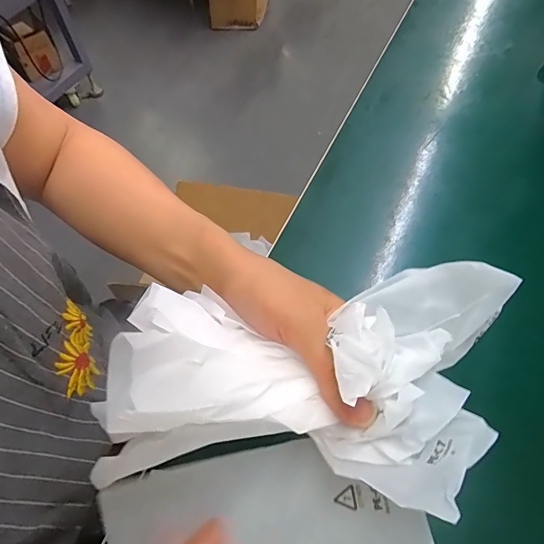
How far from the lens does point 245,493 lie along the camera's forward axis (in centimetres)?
21.7

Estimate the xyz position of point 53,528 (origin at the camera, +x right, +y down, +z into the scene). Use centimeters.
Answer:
(-11.6, 13.6, 22.1)

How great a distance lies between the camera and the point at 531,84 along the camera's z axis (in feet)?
1.74

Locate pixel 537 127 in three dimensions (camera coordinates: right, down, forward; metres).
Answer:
(0.307, -0.167, 0.481)

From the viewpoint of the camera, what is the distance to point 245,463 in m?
0.22

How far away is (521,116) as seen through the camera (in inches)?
19.40

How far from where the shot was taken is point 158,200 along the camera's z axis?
0.921 ft

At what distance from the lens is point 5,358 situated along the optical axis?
21.4cm

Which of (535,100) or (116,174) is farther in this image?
(535,100)

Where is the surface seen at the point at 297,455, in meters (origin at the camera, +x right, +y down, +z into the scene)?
(0.014, 0.097, 0.219)

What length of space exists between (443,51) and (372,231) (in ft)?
1.12

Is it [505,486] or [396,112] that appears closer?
[505,486]

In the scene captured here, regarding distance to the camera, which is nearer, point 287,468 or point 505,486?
point 287,468

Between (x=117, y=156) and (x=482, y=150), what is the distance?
39.0 cm

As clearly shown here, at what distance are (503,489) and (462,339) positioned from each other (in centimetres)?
35.6

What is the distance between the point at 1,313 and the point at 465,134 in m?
0.49

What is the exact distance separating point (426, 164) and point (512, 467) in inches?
13.33

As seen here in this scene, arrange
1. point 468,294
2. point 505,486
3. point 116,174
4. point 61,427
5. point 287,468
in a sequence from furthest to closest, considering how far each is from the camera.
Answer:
1. point 505,486
2. point 116,174
3. point 61,427
4. point 287,468
5. point 468,294

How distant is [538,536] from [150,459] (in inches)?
16.97

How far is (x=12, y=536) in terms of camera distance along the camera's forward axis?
20.1cm

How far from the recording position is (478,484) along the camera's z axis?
1.493 feet

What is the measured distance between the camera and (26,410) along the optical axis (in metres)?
0.23

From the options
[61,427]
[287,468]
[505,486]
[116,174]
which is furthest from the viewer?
[505,486]
